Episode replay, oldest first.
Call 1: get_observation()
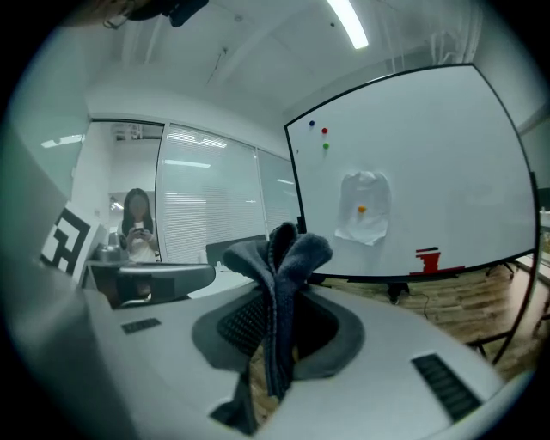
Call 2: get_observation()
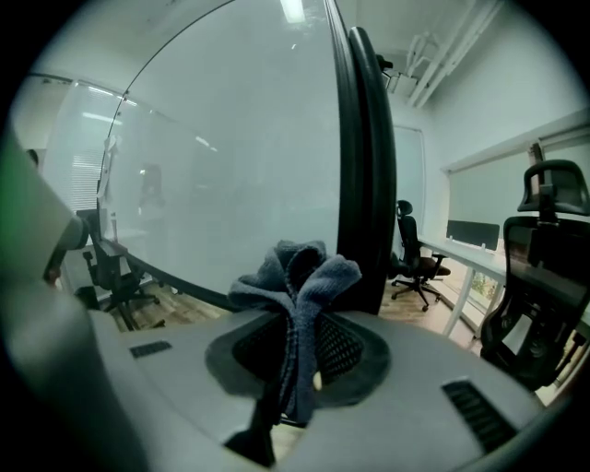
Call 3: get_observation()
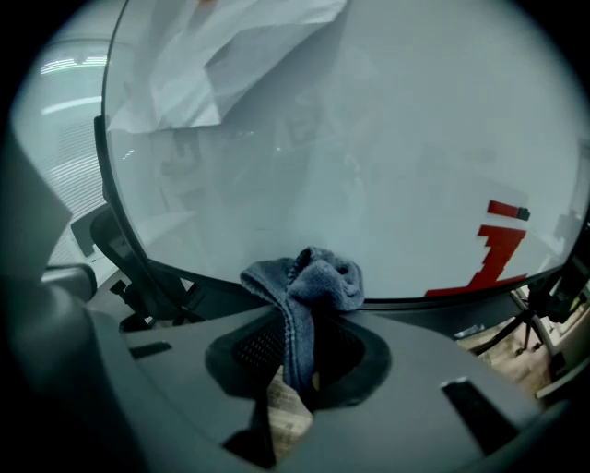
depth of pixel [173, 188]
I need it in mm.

111

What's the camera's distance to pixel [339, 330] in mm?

73

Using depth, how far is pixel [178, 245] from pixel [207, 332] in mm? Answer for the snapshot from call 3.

153

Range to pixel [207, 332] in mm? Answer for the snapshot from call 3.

53

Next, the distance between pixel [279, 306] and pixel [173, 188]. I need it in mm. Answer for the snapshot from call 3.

153

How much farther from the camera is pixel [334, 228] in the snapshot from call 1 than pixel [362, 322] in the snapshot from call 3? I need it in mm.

489

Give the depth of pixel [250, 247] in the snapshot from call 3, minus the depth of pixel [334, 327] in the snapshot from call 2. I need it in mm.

50

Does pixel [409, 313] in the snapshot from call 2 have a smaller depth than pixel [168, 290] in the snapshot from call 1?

no

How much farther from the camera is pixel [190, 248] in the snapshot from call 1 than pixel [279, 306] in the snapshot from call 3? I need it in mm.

1015

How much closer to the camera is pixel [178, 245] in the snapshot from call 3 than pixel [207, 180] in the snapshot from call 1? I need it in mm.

1169

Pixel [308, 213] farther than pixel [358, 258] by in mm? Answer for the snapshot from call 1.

149

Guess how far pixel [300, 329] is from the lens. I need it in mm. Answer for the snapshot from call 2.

84

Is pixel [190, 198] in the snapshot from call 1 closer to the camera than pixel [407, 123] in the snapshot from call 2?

yes

